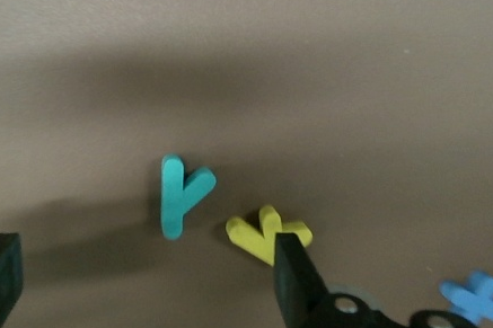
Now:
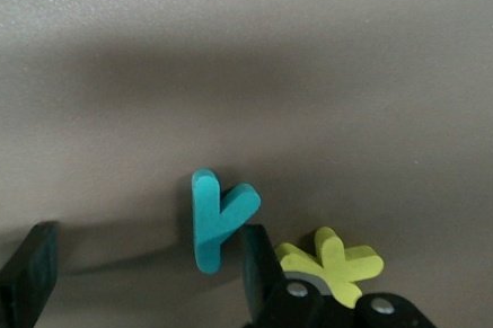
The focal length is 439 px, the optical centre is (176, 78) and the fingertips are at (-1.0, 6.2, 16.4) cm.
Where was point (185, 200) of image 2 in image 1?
[155, 177]
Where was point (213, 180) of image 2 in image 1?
[179, 164]
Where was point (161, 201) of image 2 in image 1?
[136, 178]
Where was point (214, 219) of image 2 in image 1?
[178, 194]
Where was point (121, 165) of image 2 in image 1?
[104, 148]
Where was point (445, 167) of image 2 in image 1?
[364, 160]
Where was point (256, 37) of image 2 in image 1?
[219, 50]
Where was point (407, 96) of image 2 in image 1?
[336, 102]
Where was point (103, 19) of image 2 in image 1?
[95, 29]
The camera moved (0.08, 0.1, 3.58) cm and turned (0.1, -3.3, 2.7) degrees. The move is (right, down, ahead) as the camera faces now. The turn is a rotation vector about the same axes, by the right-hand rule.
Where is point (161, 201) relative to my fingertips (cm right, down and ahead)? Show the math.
Match in image 1: (136, 178)
Lens distortion: small
Without the rotation = (136, 178) rotated by (-0.1, 3.3, -2.7) degrees = (166, 180)
Parallax in y = 180 - 201 = -21 px
Pixels from centre = 180 - 78 = 102 px
Depth = (focal length * move down - pixels from centre * move ahead) / parallax = (439 * 0.1 - 102 * 3.58) / (-21) = (43.9 - 365.16) / (-21) = -321.26 / (-21) = 15.3 cm
Right of the camera = (x - centre x) * depth / focal length = (161 - 176) * 15.3 / 439 = -0.5 cm
Down from the camera = (y - centre y) * depth / focal length = (201 - 78) * 15.3 / 439 = 4.3 cm
From the fingertips = (right, down, depth) - fingertips = (-0.5, 4.3, 15.3) - (-1.0, 6.2, 16.4) = (0.5, -1.9, -1.1) cm
If I closed now, would that point be between the fingertips? no
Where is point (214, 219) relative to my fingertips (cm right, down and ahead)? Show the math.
Match in image 1: (178, 194)
Lens distortion: small
Without the rotation = (178, 194) rotated by (-0.1, 3.3, -2.7) degrees = (209, 194)
Parallax in y = 194 - 219 = -25 px
Pixels from centre = 194 - 78 = 116 px
Depth = (focal length * move down - pixels from centre * move ahead) / parallax = (439 * 0.1 - 116 * 3.58) / (-25) = (43.9 - 415.28) / (-25) = -371.38 / (-25) = 14.9 cm
Right of the camera = (x - centre x) * depth / focal length = (214 - 176) * 14.9 / 439 = 1.3 cm
Down from the camera = (y - centre y) * depth / focal length = (219 - 78) * 14.9 / 439 = 4.8 cm
From the fingertips = (right, down, depth) - fingertips = (1.3, 4.8, 14.9) - (-1.0, 6.2, 16.4) = (2.3, -1.4, -1.5) cm
If I closed now, would that point be between the fingertips? maybe
